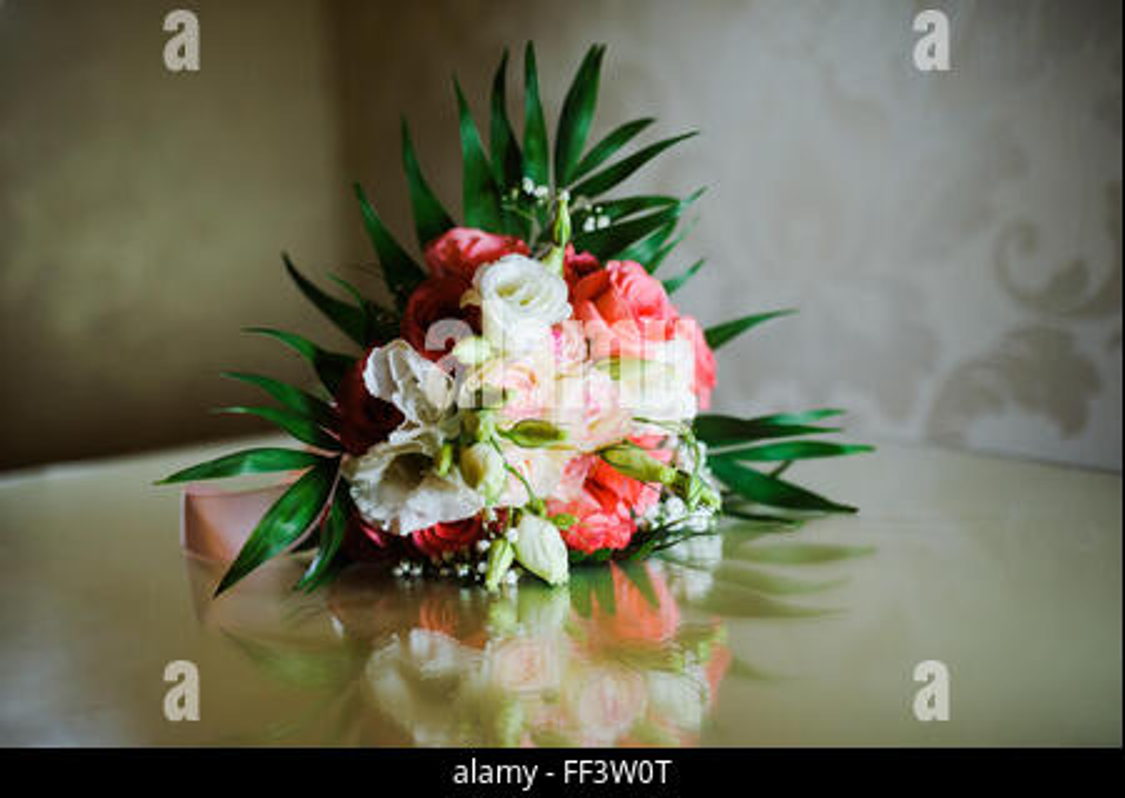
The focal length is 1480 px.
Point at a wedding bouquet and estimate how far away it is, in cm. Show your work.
Location: (521, 376)
Edge pixels: (216, 591), (701, 266)
Size in the image = √((701 - 216)² + (591 - 266)²) = 584 px
Actual size ≈ 31.1 cm
Distance from the camera = focal length · actual size / size in the image = 1480 · 31.1 / 584 = 78.8 cm
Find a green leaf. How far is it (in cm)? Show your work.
Location: (246, 464)
Edge pixels: (158, 484), (318, 456)
Size in the image = √((318 - 158)² + (484 - 456)²) = 162 px
Actual size ≈ 8.3 cm
Distance from the camera = focal length · actual size / size in the image = 1480 · 8.3 / 162 = 75.8 cm
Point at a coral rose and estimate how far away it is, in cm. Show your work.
Location: (638, 321)
Edge pixels: (583, 278), (713, 376)
Size in the image = √((713 - 583)² + (376 - 278)²) = 163 px
Actual size ≈ 8.8 cm
Distance from the camera = focal length · actual size / size in the image = 1480 · 8.8 / 163 = 79.9 cm
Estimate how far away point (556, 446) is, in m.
0.756
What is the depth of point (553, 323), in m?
0.776
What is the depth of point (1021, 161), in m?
1.091
